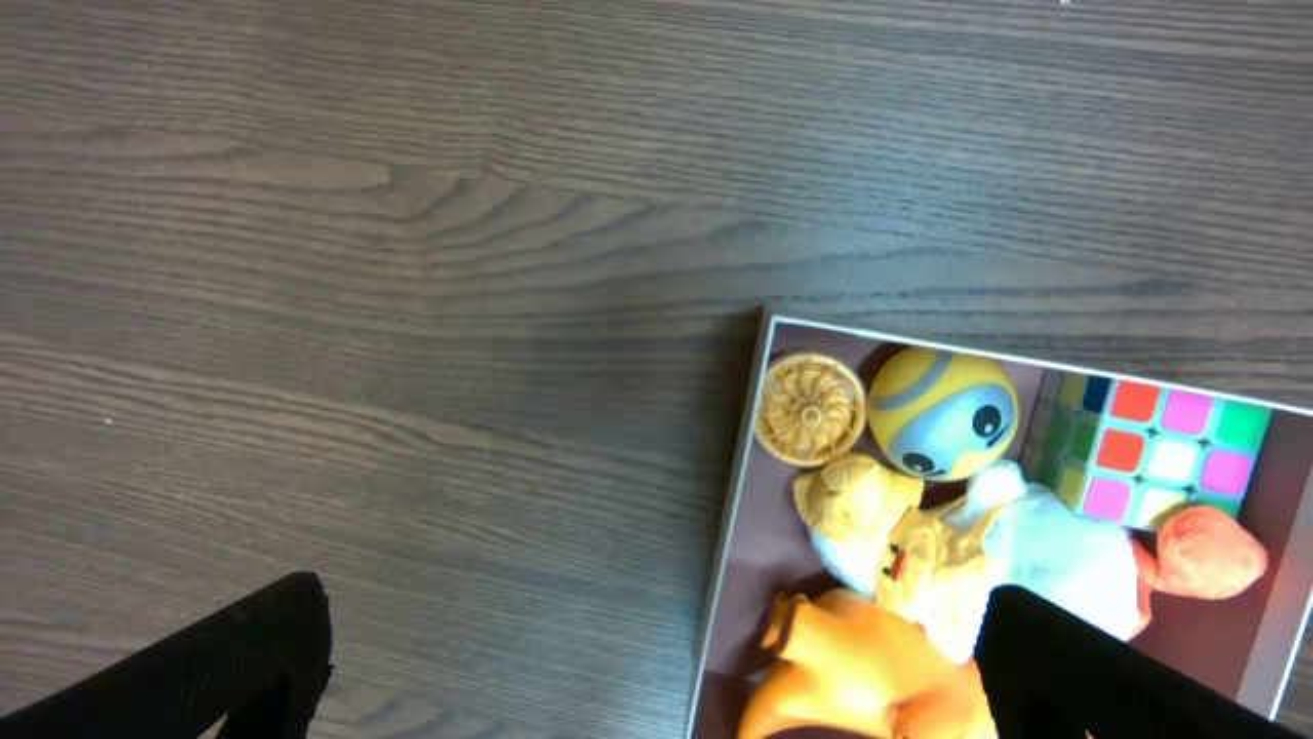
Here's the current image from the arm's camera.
Input: Not the length, the width: how wide is the round toy at (946, 409)? Give it in m. Roughly is fine.
Output: 0.06
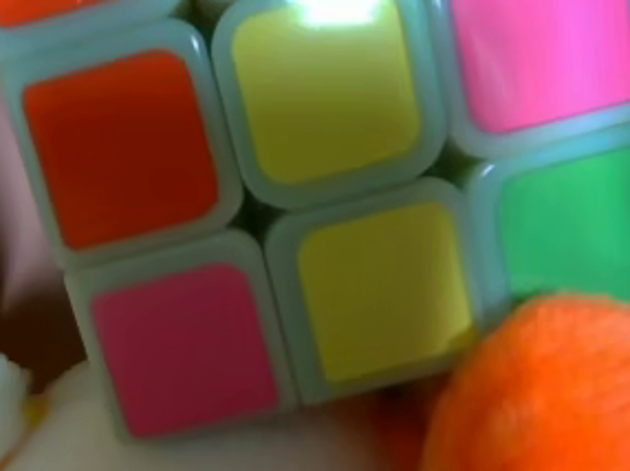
Input: Not the length, the width: how wide is the cube at (172, 307)? Give it in m. Roughly is fine.
Output: 0.02
